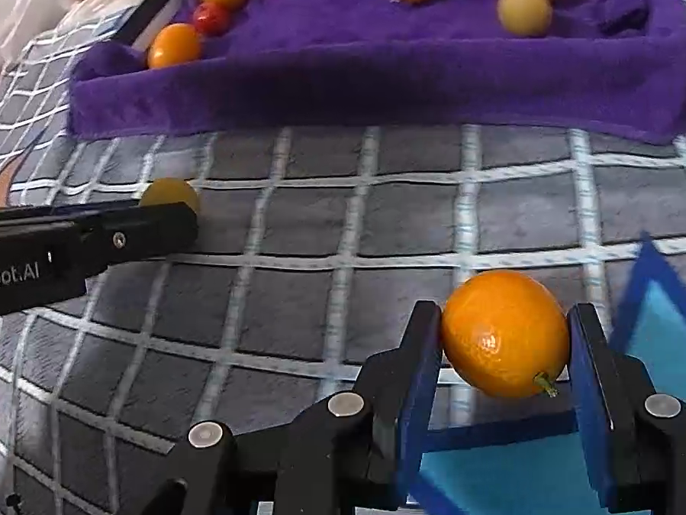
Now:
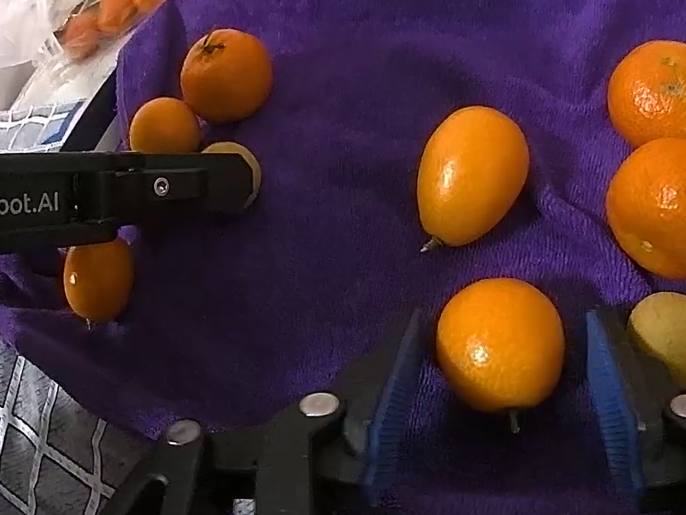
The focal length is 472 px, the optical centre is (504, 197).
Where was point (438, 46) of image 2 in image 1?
out of view
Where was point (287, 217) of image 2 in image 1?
[311, 12]
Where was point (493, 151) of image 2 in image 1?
out of view
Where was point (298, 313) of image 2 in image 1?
[317, 45]
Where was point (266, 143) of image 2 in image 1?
out of view
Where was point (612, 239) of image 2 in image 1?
out of view
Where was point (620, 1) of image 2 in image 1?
out of view
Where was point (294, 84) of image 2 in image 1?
out of view
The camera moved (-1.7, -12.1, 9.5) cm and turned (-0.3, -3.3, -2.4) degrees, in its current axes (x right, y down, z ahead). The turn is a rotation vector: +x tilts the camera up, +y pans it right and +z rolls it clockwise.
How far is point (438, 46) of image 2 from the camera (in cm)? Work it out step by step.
Same point in image 1: out of view, so can't triangulate
Depth by eye ≈ 19.6 cm
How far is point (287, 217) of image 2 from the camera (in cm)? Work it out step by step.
Same point in image 1: (311, 12)
Lens distortion: too large to triangulate
Depth by eye ≈ 15.5 cm
